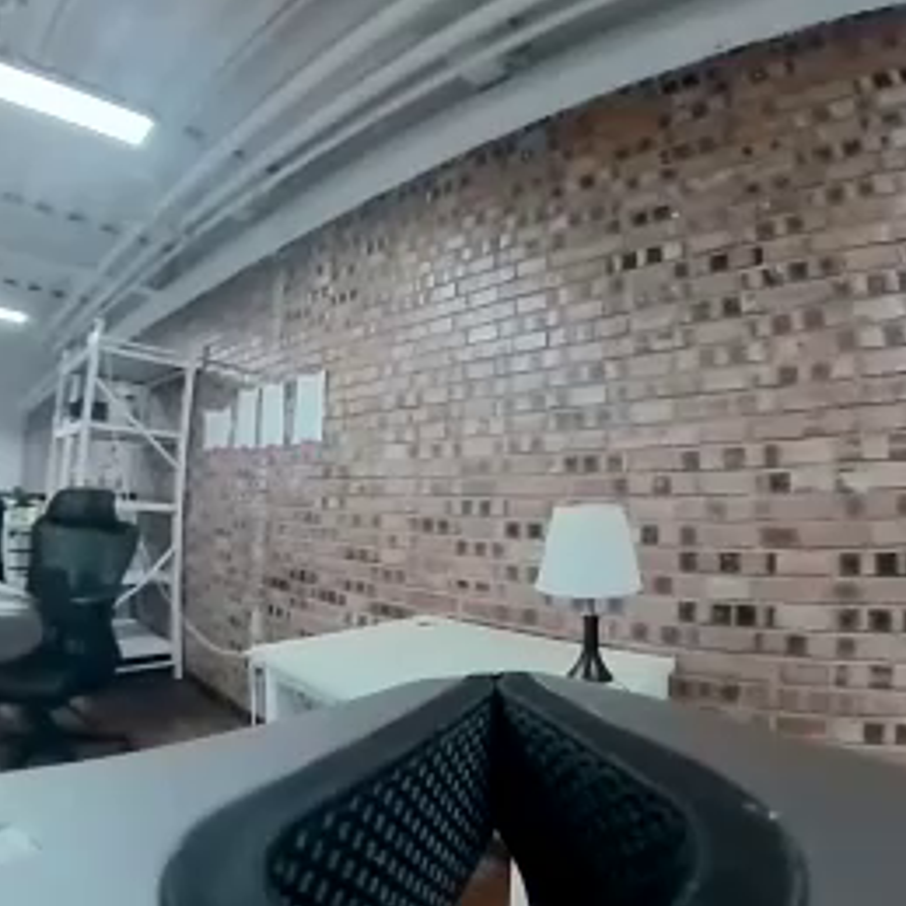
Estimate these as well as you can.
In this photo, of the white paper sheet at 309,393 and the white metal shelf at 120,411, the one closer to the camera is the white paper sheet.
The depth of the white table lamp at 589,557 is 99.6 centimeters.
